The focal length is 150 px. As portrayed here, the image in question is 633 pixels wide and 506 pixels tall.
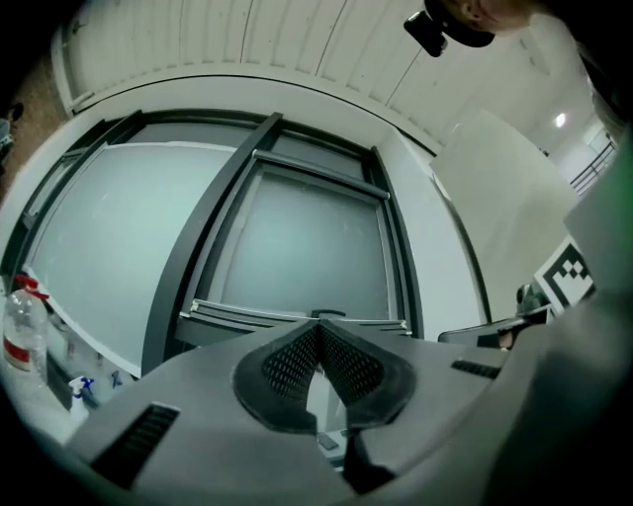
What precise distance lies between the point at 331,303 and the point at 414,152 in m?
1.06

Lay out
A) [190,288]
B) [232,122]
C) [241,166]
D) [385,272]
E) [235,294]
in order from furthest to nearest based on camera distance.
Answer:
[232,122] > [385,272] > [241,166] > [235,294] > [190,288]

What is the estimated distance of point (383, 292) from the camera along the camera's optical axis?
661 millimetres

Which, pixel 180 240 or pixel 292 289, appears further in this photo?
pixel 292 289

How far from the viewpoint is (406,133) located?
1.08 m

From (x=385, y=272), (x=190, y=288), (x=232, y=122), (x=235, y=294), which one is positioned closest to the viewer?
(x=190, y=288)

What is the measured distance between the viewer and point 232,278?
489 mm

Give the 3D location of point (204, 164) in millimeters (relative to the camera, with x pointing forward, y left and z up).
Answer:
(629, 615, 470)

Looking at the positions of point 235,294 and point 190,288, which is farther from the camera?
point 235,294

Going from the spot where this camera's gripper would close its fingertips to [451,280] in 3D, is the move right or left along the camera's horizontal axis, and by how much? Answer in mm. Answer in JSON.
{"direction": "right", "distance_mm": 494}

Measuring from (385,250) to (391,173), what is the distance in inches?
24.68

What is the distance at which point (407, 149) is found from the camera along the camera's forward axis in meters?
0.78

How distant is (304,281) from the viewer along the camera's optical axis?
569mm

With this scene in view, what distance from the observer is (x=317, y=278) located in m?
0.59

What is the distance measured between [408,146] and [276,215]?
994 mm

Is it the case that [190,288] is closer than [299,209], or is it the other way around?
[190,288]

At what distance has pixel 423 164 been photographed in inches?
27.17

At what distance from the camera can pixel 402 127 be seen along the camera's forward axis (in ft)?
3.45

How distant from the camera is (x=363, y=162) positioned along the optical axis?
1272mm

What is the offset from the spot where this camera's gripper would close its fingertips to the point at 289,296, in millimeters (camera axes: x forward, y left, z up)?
(416, 110, -116)

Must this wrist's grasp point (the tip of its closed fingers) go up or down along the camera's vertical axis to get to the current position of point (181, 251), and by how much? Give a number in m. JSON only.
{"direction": "up", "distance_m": 0.051}

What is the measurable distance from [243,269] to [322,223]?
0.41 metres

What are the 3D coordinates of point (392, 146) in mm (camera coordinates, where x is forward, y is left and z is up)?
(966, -592, 825)

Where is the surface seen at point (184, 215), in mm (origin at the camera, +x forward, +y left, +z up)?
(492, 553, 145)

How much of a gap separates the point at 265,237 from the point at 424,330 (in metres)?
0.77

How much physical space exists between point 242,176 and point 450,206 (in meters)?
0.93

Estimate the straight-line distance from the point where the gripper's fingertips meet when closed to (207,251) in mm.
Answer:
480
